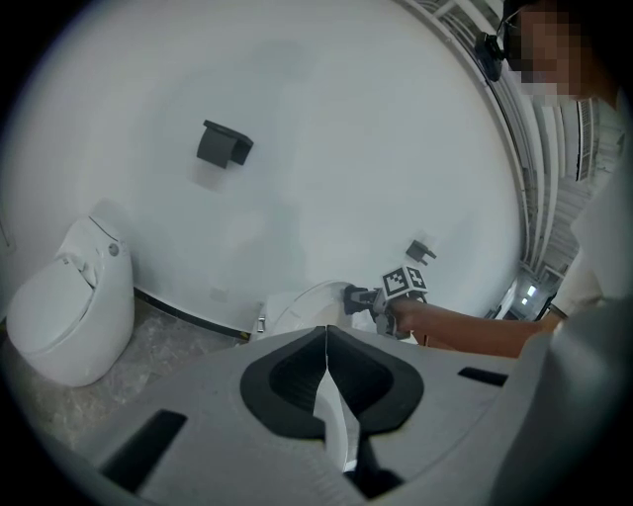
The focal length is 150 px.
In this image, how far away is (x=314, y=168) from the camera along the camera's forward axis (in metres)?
0.571

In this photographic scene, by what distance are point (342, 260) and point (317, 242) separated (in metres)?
0.172

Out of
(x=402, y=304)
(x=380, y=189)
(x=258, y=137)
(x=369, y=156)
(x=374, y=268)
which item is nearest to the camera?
(x=402, y=304)

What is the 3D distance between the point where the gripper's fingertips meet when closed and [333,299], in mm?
358

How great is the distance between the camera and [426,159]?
0.635 meters

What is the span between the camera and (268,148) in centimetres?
50.0

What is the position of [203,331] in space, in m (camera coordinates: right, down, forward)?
(-0.769, 0.508, 0.752)

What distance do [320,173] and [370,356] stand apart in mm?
652

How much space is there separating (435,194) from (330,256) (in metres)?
0.733

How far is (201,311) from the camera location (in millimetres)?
731

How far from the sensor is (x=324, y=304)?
44.5cm

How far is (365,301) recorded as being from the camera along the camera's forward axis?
1.184 feet

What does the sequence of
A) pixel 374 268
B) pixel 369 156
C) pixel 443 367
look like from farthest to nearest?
pixel 374 268 → pixel 369 156 → pixel 443 367

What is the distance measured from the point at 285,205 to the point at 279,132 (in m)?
0.297

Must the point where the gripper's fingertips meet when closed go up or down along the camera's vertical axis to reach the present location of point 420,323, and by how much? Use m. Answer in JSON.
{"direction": "down", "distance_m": 0.092}

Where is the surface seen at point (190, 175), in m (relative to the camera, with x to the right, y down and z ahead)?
(-0.549, -0.326, 0.462)

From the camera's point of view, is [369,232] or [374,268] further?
[374,268]

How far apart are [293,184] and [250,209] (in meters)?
0.208

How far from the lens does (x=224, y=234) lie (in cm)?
60.1

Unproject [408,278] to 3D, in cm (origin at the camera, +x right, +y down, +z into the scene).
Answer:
(18.0, 5.2, 28.4)

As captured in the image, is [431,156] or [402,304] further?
[431,156]

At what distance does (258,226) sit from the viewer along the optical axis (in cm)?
62.2

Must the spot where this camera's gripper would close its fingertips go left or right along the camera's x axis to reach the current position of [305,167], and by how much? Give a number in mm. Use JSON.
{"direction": "left", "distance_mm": 78}

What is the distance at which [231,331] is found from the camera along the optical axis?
2.699ft

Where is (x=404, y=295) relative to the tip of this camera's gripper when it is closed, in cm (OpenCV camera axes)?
(16.5, 3.5, 17.8)

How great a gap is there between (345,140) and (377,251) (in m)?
0.577
